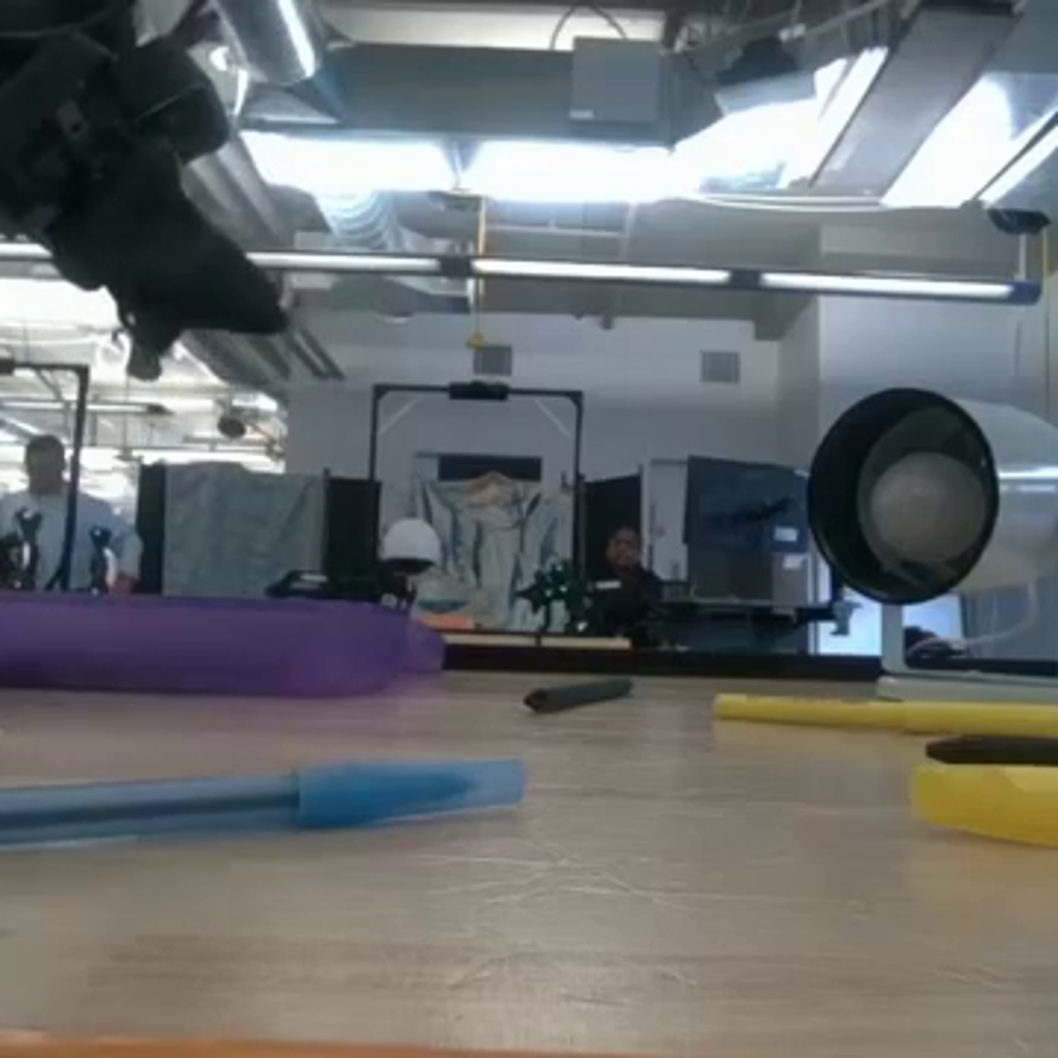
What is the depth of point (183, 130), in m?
0.454
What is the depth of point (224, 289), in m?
0.413
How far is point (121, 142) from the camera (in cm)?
39.6
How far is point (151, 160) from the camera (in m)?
0.397
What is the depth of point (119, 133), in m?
0.397
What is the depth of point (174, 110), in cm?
44.0
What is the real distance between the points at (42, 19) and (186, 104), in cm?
7.3
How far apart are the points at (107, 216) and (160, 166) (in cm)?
3.3
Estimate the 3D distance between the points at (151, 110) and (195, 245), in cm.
7.4
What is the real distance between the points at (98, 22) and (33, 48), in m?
0.132
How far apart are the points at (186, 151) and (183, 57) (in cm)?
4.6
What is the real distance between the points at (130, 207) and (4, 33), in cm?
11.3
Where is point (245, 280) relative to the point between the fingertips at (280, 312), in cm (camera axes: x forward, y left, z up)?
-1.6, 1.1, 1.0
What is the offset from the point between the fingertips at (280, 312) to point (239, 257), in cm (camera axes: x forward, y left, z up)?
-1.6, 1.3, 2.1
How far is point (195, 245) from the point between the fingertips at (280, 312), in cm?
4.4
